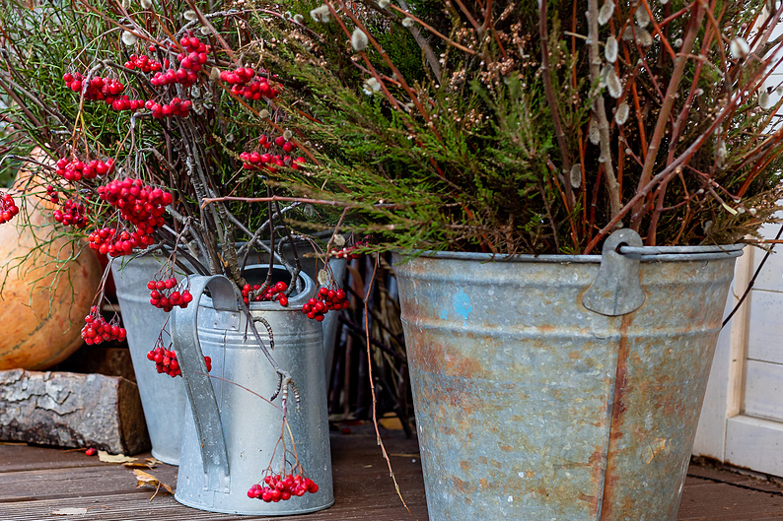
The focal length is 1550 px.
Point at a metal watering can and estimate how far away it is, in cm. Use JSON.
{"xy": [250, 399], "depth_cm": 167.7}
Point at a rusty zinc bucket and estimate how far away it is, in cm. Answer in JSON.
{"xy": [561, 395], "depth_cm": 149.5}
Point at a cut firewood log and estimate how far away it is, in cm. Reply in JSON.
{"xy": [32, 409], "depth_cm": 193.5}
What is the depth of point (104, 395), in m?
1.918
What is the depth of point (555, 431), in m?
1.503
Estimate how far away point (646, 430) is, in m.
1.510
